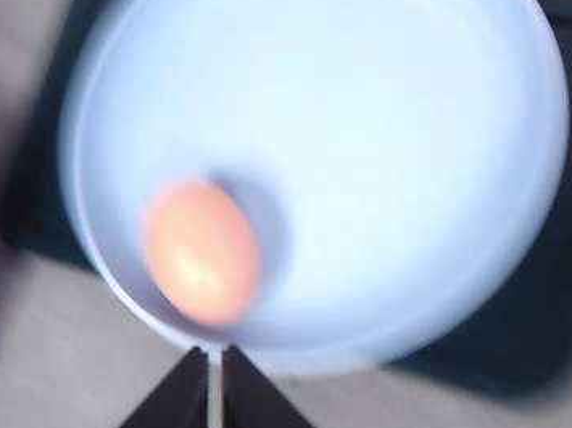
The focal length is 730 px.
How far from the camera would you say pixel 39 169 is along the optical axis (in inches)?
13.57

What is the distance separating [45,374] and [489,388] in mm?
188

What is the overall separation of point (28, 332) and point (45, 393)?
3.0 cm

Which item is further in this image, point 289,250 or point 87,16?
point 87,16

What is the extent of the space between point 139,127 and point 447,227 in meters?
0.141

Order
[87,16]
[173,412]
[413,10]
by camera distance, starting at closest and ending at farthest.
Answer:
[173,412]
[413,10]
[87,16]

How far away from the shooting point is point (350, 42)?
1.019 feet

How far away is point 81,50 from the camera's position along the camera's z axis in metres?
0.351

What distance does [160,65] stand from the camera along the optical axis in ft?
1.074

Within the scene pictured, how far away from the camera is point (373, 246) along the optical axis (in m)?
0.297

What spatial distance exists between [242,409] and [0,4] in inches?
13.46

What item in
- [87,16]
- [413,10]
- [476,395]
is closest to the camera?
[476,395]

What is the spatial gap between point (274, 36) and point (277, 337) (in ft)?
0.429

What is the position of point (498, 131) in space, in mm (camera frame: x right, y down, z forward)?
(79, -31, 283)

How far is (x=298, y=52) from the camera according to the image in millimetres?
317

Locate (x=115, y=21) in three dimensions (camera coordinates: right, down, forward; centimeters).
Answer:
(-7.6, -8.6, 31.9)

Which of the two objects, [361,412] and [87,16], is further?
[87,16]

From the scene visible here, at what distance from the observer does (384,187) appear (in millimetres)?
300

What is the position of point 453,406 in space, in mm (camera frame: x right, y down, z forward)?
(62, 72, 284)

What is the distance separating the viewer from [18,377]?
1.073 feet

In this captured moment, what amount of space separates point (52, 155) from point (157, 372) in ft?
0.385

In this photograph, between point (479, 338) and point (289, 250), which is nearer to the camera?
point (479, 338)

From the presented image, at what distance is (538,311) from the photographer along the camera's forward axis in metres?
0.280
